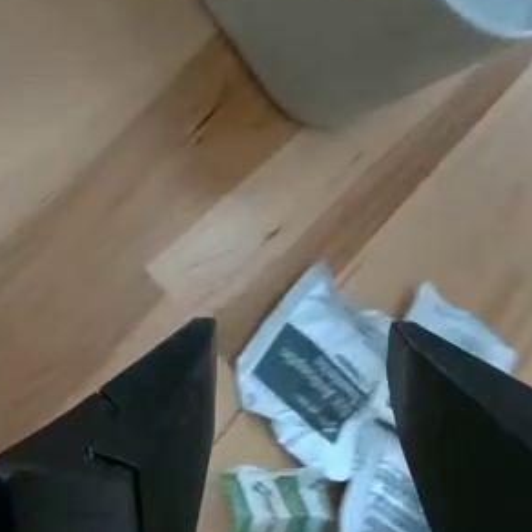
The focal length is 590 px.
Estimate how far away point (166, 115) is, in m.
0.18
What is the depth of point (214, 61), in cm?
19.2
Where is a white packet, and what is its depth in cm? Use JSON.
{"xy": [312, 370], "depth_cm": 18.2}
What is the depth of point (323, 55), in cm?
16.2
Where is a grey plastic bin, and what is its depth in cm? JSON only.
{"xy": [358, 11], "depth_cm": 14.2}
